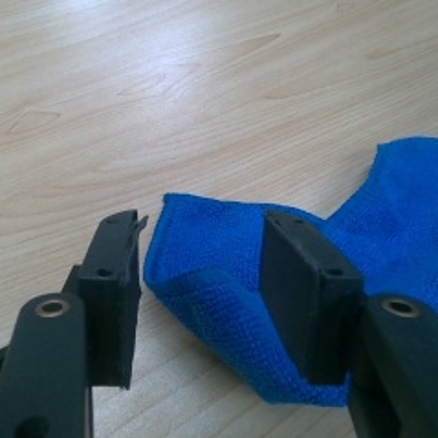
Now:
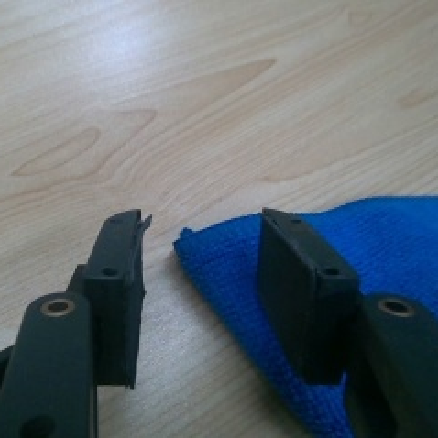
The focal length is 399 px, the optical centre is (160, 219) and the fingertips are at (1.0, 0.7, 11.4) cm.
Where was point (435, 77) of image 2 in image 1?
[397, 41]
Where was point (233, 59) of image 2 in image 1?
[250, 35]
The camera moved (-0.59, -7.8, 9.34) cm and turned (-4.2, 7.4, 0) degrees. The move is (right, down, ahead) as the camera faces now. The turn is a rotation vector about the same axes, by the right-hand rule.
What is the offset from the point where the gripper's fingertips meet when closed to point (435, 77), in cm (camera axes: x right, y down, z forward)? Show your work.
Same point in image 1: (397, 41)
Lens distortion: small
Corrected for the turn = (397, 41) rotated by (4.2, -7.4, 0) degrees = (339, 18)
Disparity in x = 339 - 435 = -96 px
Pixels from centre = 339 - 160 = 179 px
Depth = (focal length × move right - pixels from centre × move ahead) / disparity = (399 × (-0.59) - 179 × 9.34) / (-96) = (-235.41 - 1671.86) / (-96) = -1907.27 / (-96) = 19.9 cm
Right of the camera ≈ 13.9 cm
Down from the camera ≈ -7.1 cm
Offset = (right, down, depth) - fingertips = (13.9, -7.1, 19.9) - (1.0, 0.7, 11.4) = (12.9, -7.8, 8.5) cm
Between the fingers? no
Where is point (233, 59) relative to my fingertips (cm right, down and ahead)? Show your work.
Same point in image 1: (250, 35)
Lens distortion: small
Corrected for the turn = (250, 35) rotated by (4.2, -7.4, 0) degrees = (199, 3)
Disparity in y = 3 - 59 = -56 px
Pixels from centre = 3 - 219 = -216 px
Depth = (focal length × move down - pixels from centre × move ahead) / disparity = (399 × (-7.8) - (-216) × 9.34) / (-56) = (-3112.2 - (-2017.44)) / (-56) = -1094.76 / (-56) = 19.5 cm
Right of the camera = (x - centre x) × depth / focal length = (233 - 160) × 19.5 / 399 = 3.6 cm
Down from the camera = (y - centre y) × depth / focal length = (59 - 219) × 19.5 / 399 = -7.8 cm
Offset = (right, down, depth) - fingertips = (3.6, -7.8, 19.5) - (1.0, 0.7, 11.4) = (2.6, -8.5, 8.1) cm
Between the fingers? no
